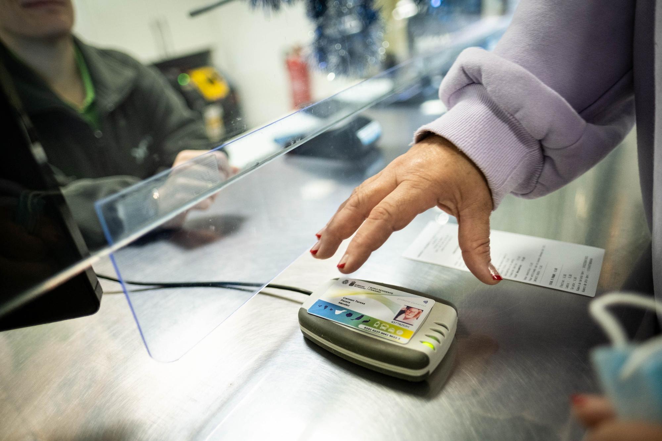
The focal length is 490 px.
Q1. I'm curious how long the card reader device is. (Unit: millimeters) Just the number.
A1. 106

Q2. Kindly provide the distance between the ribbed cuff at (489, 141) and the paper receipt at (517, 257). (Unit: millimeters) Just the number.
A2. 121

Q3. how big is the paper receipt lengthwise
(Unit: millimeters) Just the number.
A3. 165

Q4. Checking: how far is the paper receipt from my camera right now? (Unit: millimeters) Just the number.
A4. 432

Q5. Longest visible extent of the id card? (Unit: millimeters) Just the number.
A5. 77

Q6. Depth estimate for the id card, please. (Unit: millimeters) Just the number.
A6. 346

